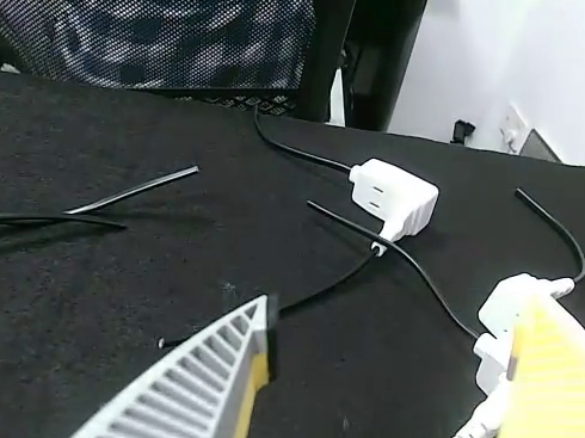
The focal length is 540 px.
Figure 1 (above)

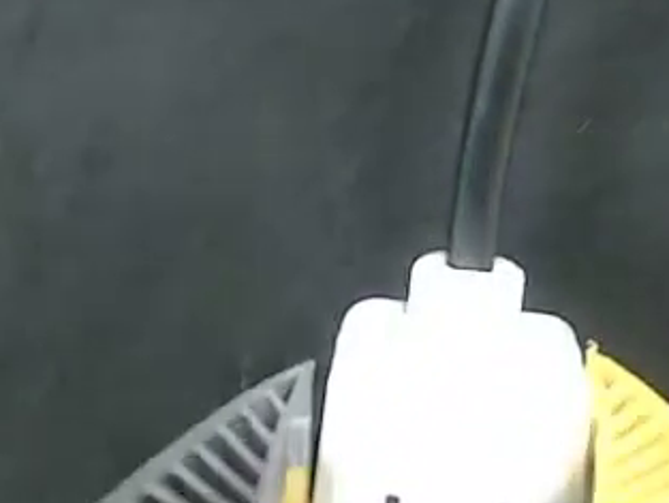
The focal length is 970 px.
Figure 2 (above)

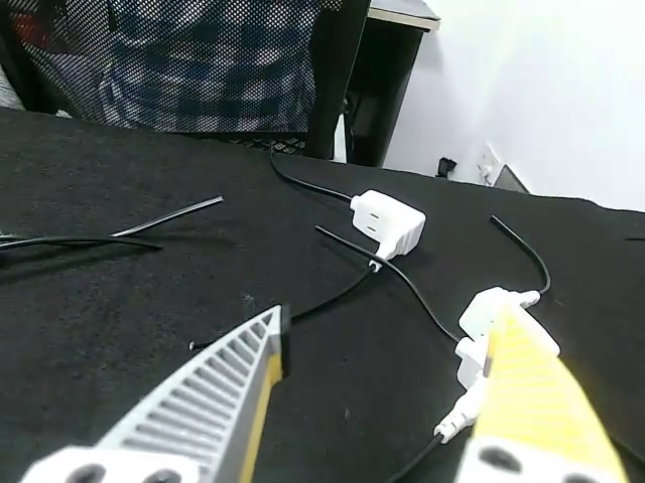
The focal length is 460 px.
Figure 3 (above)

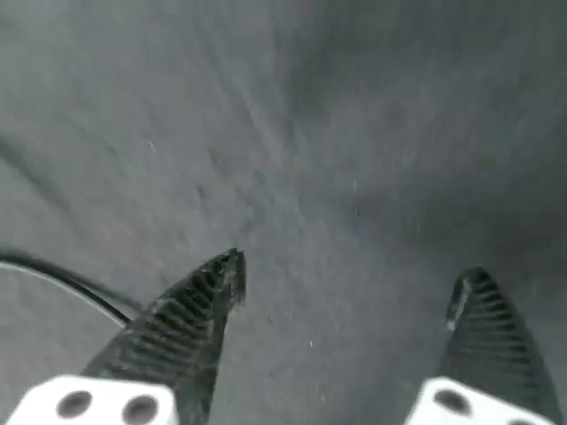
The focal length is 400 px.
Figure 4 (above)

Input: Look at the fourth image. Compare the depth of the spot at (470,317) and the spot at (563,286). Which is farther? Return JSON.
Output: {"result": "spot at (563,286)"}
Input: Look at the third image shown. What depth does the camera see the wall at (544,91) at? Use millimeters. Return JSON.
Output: {"result_mm": 1239}
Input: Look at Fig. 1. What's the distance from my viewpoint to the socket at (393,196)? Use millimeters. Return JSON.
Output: {"result_mm": 318}
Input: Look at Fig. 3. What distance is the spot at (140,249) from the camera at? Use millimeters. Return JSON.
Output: {"result_mm": 282}
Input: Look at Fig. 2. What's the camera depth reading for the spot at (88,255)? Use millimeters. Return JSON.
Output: {"result_mm": 146}
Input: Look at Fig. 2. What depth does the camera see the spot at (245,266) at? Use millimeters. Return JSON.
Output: {"result_mm": 146}
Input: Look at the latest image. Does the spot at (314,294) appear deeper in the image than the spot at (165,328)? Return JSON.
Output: {"result": true}
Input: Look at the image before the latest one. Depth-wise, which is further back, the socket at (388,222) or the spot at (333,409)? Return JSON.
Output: {"result": "socket at (388,222)"}
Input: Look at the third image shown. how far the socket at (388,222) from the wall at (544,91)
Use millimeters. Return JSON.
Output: {"result_mm": 1150}
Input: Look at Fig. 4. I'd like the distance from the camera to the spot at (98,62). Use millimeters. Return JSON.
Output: {"result_mm": 138}
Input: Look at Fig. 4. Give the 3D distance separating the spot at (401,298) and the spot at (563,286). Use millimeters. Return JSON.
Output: {"result_mm": 70}
